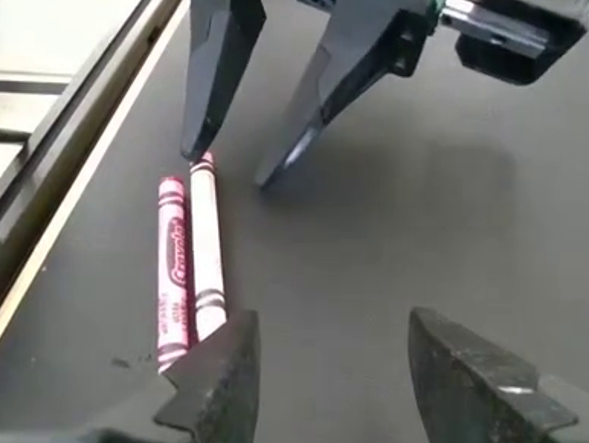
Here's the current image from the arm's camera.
Query: How far to go forward till I'm level with the magenta crayon at (208,269)?
A) 1.9 inches B) 4.1 inches C) 0.4 inches D) 0.8 inches
Result: A
Query: Which way is the magenta crayon at (208,269) from the fingertips, left or right, and how far?
A) left 1.4 inches B) right 1.4 inches
Result: A
Query: Tell me the gap between the fingertips and the pink crayon at (171,310).
A) 6.2 inches B) 2.3 inches C) 3.8 inches
Result: B
